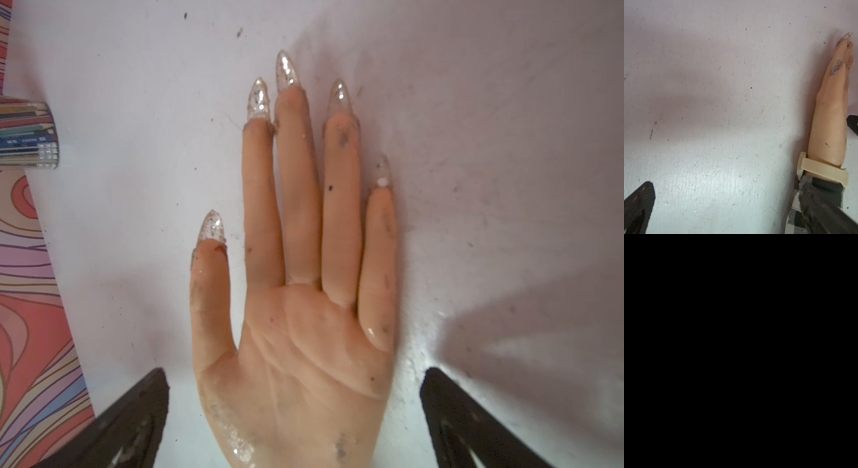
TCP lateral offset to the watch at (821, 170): Right: 11.7 centimetres.
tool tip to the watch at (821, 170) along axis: 6.4 centimetres.
